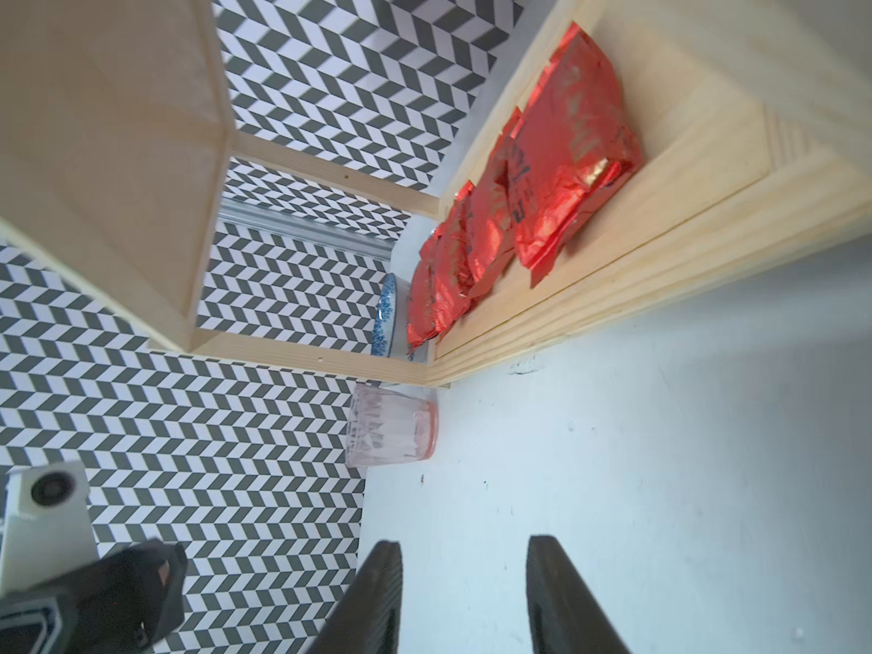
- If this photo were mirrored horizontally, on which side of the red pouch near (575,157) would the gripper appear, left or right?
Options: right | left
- right
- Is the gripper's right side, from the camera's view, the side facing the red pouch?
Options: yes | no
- yes
